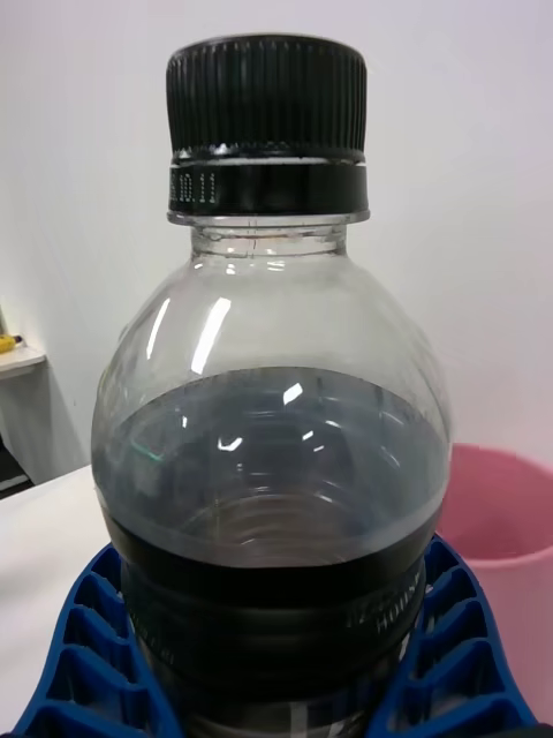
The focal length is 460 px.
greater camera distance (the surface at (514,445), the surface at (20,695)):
the surface at (20,695)
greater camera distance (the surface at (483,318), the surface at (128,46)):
the surface at (128,46)
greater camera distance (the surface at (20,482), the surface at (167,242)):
the surface at (20,482)
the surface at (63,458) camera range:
177 cm
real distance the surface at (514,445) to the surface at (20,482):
281 cm
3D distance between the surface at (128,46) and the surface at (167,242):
29 cm
